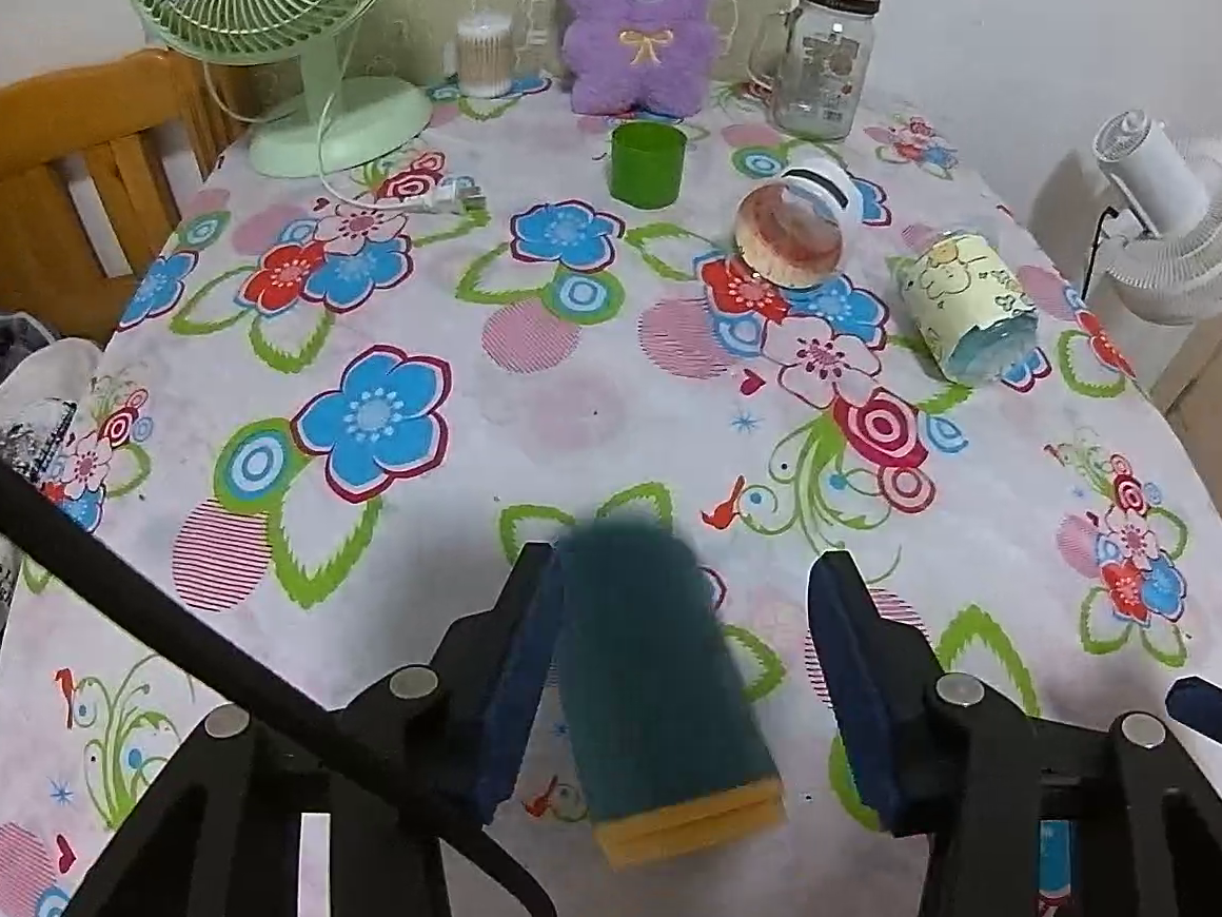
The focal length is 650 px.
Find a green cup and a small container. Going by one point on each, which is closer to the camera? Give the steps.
Green cup: at (644, 174), depth ≈ 42.4 cm
Small container: at (978, 322), depth ≈ 31.6 cm
Depths: 31.6 < 42.4
Closer: small container
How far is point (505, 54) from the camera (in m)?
0.53
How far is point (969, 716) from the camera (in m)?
0.07
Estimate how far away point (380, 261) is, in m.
0.38
